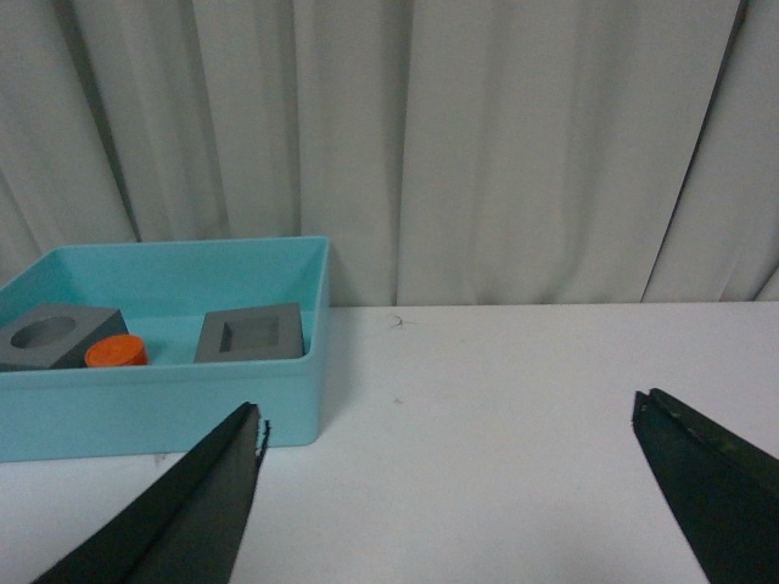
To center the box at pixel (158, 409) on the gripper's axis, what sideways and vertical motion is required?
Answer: 194 millimetres to the left and 201 millimetres down
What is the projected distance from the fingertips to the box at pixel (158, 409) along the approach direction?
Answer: Around 213 millimetres
